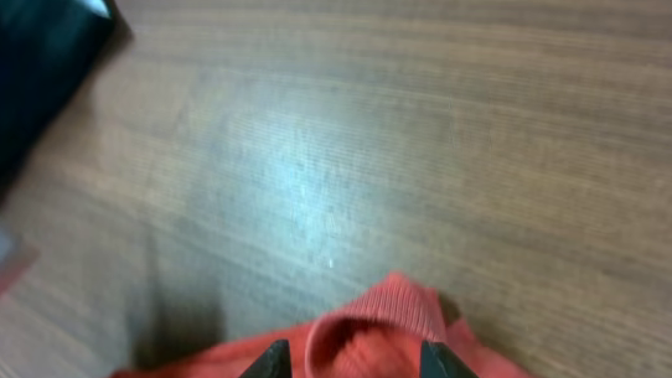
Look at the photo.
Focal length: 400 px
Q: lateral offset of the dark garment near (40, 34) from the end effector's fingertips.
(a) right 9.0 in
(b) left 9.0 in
(b)
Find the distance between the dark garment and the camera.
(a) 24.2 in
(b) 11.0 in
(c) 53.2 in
(b)
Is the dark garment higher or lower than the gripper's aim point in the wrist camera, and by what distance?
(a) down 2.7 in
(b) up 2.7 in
(b)
